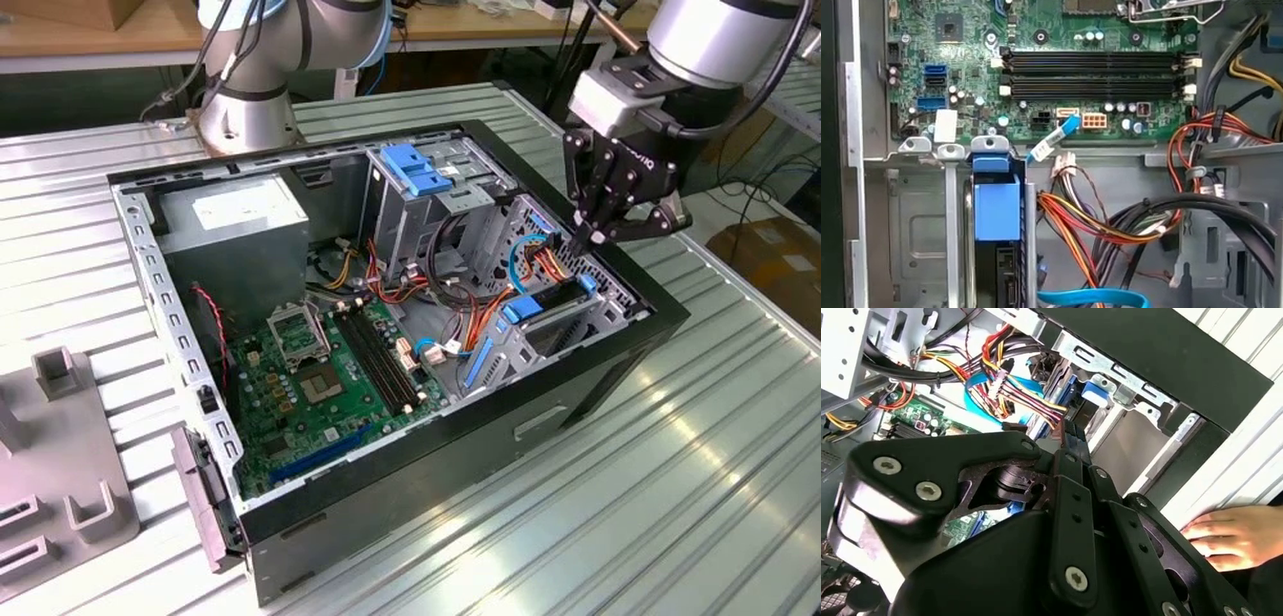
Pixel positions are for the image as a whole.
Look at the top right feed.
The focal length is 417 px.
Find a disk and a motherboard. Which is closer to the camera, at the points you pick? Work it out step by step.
Disk: pixel (995, 276), depth ≈ 19.9 cm
Motherboard: pixel (1078, 13), depth ≈ 32.2 cm
Depths: 19.9 < 32.2
Closer: disk
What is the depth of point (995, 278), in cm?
19.9
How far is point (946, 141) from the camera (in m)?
0.26
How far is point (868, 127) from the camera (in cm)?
28.1
